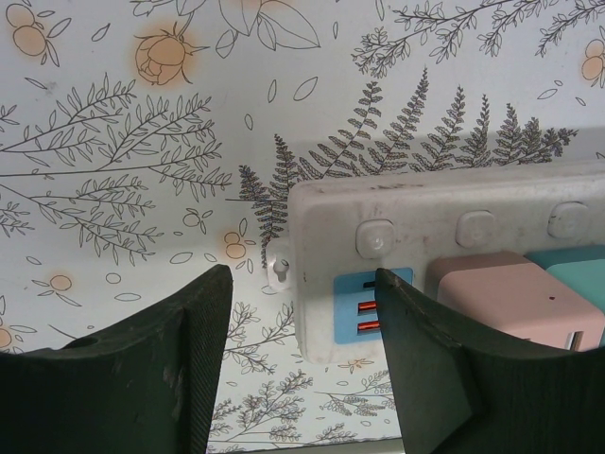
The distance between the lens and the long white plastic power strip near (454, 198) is 14.3cm.
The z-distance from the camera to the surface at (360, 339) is 16.0cm.
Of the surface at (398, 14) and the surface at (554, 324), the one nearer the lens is the surface at (554, 324).
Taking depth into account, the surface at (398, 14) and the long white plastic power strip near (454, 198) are 7.5cm apart.
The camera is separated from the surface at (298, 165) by 16.0cm.
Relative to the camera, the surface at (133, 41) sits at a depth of 13.5cm.
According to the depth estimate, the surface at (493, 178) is 15.3cm from the camera.
